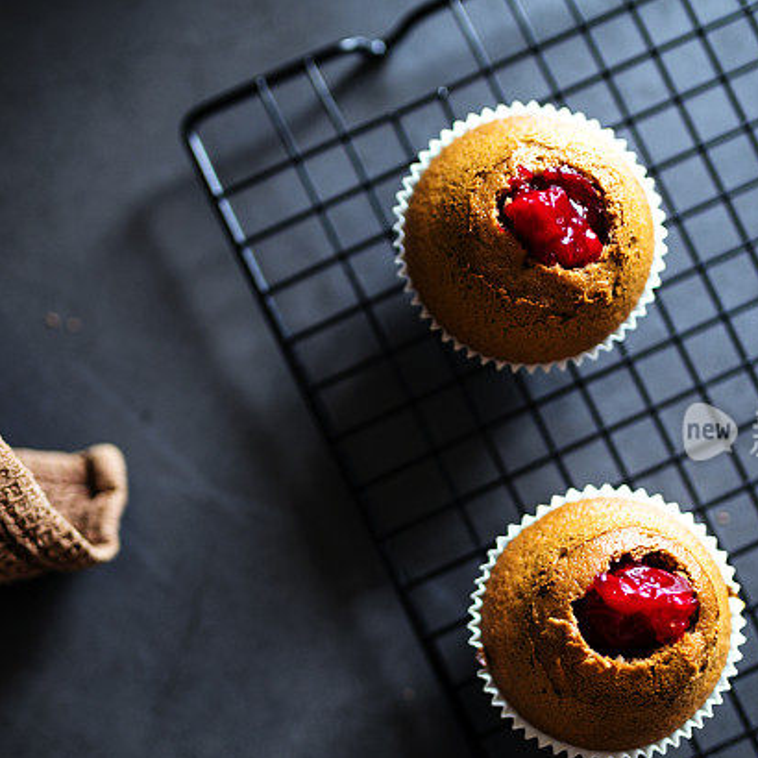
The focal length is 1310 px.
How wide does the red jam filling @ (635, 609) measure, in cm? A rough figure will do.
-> 3 centimetres
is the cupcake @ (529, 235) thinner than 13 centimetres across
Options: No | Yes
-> Yes
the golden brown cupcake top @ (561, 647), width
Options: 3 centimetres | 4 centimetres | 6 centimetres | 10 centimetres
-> 6 centimetres
